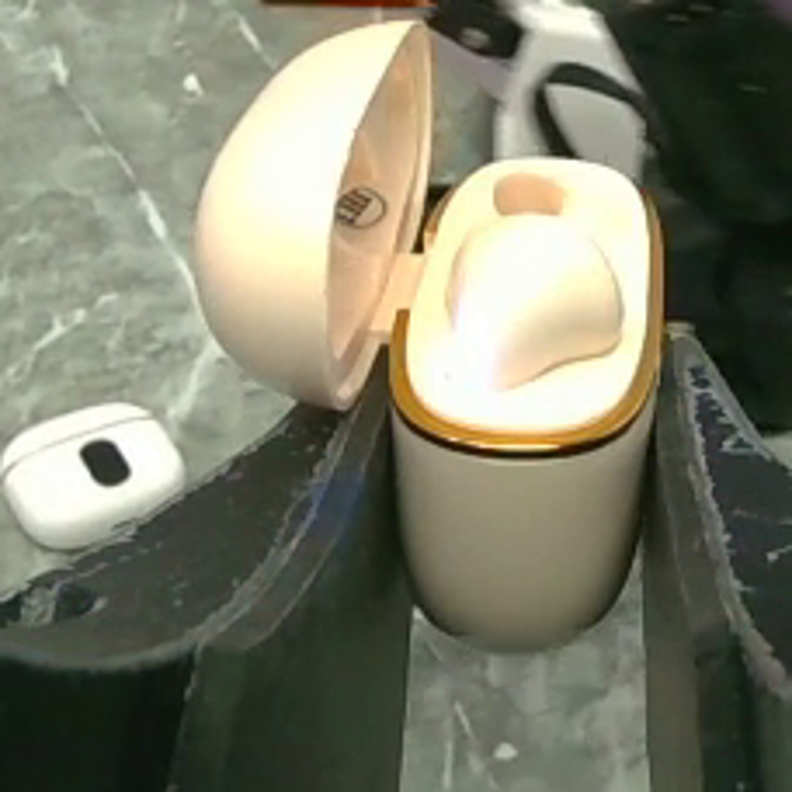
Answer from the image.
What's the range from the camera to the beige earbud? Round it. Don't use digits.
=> Eleven centimetres.
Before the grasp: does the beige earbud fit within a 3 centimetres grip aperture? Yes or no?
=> Yes.
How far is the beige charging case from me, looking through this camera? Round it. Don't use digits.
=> Ten centimetres.
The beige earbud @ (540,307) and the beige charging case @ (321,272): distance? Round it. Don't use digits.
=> Two centimetres.
